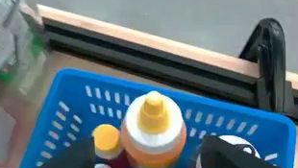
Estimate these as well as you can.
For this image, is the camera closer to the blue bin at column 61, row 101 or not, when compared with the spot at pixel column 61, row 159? no
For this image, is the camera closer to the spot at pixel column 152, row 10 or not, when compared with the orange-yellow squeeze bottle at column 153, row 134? no
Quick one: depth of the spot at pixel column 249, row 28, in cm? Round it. It's 127 cm away.
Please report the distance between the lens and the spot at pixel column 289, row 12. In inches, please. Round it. The spot at pixel column 289, row 12 sits about 51 in away.
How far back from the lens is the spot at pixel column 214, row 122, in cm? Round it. Estimated at 21 cm.
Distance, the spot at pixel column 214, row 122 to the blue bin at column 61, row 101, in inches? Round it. About 4 in, straight-line.
